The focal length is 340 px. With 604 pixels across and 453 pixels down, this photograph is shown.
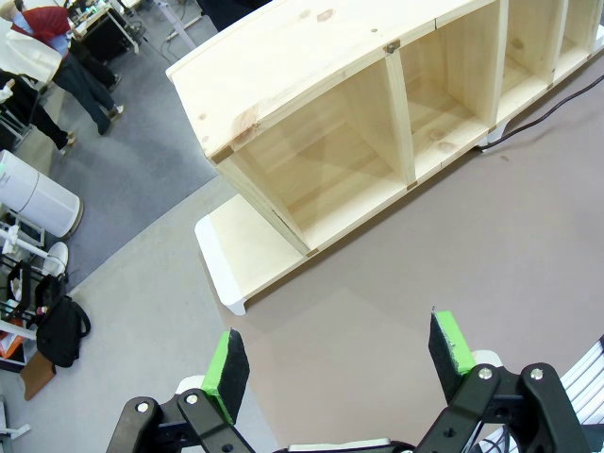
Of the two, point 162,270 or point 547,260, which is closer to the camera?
point 547,260

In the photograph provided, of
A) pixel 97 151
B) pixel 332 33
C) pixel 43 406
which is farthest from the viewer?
pixel 97 151

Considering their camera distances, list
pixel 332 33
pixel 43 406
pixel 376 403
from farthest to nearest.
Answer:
pixel 43 406, pixel 376 403, pixel 332 33

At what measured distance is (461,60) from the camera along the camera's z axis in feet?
1.771

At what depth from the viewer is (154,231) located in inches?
61.81

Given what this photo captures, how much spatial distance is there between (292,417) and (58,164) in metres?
2.713

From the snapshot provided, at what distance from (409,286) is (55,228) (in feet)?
6.876

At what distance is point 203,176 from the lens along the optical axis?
5.714 feet

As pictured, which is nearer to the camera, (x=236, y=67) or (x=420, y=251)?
(x=236, y=67)

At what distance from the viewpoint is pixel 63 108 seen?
8.958 ft

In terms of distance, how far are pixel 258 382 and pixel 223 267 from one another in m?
0.206

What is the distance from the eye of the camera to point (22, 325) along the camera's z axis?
62.36 inches

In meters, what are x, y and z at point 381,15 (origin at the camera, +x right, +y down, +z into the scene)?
(0.106, -0.265, 0.349)

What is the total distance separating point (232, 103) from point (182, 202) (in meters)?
1.338

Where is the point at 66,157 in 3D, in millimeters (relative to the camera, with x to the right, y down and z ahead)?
(-1802, -608, 2249)

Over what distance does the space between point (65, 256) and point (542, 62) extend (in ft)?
7.683

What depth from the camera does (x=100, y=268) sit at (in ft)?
5.150

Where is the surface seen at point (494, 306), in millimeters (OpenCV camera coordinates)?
(330, 119, 489)

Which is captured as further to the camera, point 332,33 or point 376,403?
point 376,403

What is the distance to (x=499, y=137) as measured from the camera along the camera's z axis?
2.072 feet

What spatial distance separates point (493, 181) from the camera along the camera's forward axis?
0.591m

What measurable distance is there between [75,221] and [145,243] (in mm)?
763

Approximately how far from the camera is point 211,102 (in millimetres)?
369
